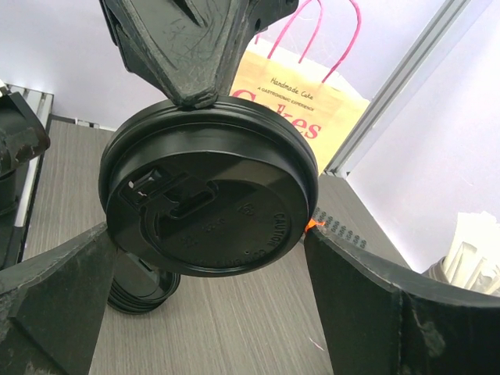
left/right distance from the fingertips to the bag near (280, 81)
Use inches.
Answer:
right: 3.2 inches
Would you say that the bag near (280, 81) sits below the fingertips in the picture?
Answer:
no
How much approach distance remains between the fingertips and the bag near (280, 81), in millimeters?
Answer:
about 287 millimeters
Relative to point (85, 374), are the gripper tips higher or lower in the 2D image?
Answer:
higher
